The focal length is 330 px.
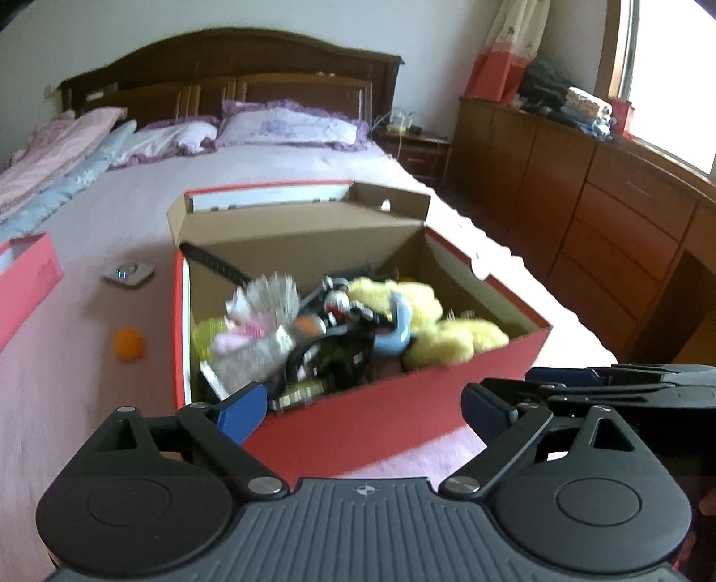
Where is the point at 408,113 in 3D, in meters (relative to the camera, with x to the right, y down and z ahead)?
(0.251, -1.139, 1.725)

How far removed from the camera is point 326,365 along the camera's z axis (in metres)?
0.249

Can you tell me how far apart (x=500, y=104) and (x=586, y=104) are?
0.554 meters

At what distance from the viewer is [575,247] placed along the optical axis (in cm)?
121.7

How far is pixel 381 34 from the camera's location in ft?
4.935

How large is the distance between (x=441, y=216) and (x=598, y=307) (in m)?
0.834

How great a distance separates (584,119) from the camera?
3.943 feet

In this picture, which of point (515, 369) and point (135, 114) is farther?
point (135, 114)

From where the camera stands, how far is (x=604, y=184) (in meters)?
1.016

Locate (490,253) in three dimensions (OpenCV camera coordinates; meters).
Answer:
(0.275, -0.119, 0.698)

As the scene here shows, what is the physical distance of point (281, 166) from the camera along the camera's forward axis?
1.081m

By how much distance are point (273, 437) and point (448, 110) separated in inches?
89.08

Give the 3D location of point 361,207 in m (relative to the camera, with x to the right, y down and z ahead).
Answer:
(-0.007, -0.169, 0.551)

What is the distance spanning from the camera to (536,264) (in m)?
1.453

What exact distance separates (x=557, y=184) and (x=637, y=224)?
1.505 feet

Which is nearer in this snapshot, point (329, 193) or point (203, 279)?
point (203, 279)

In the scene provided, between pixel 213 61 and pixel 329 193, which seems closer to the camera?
pixel 329 193

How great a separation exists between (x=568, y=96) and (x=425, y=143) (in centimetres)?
86.1

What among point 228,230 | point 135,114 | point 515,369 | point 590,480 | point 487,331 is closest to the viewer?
point 590,480

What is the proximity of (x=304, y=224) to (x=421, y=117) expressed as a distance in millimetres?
1780

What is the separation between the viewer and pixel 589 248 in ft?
3.759

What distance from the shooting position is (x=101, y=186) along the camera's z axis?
2.867 feet

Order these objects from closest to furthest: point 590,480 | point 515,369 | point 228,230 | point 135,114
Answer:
1. point 590,480
2. point 515,369
3. point 228,230
4. point 135,114
